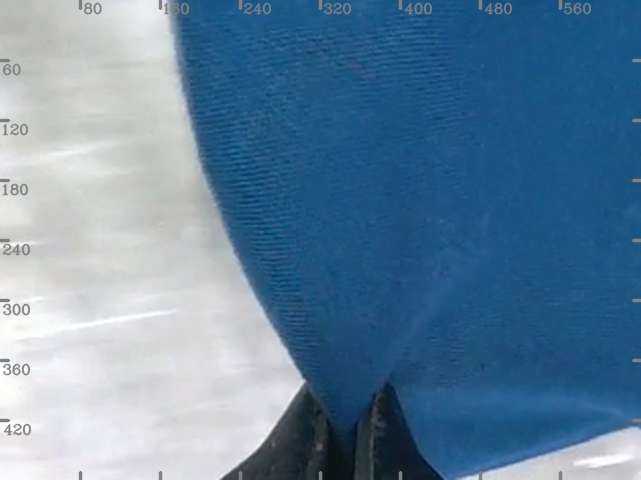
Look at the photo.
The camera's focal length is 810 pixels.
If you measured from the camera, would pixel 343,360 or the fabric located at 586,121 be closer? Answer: pixel 343,360
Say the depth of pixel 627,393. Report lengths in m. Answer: 0.199m
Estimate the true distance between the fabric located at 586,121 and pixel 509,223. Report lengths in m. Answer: 0.029m
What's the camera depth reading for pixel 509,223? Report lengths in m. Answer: 0.185m
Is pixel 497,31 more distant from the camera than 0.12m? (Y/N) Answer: Y
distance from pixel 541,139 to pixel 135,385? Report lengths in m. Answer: 0.118m
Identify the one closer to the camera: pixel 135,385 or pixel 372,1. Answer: pixel 372,1
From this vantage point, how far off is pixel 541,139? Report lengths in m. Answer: 0.181m
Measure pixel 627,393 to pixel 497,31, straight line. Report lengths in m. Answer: 0.097m
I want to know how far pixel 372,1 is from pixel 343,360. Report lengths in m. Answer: 0.075m
